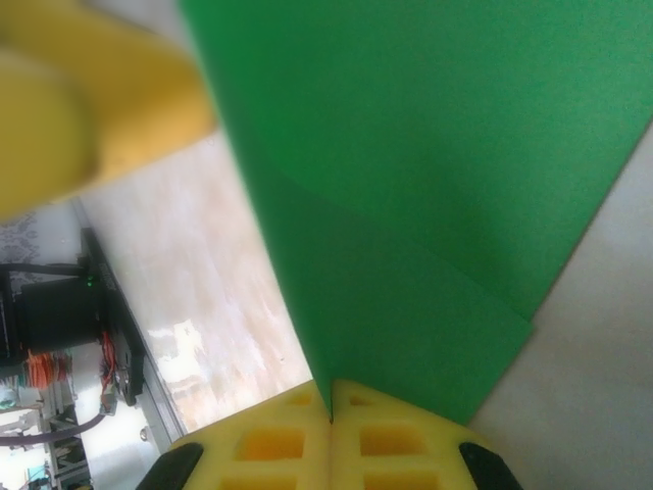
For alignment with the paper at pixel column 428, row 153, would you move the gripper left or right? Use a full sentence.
The lateral correction needed for the paper at pixel column 428, row 153 is to the right.
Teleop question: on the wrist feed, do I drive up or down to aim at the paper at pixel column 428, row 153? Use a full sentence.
For the fingers to point right at the paper at pixel column 428, row 153, the wrist-cam view says move up.
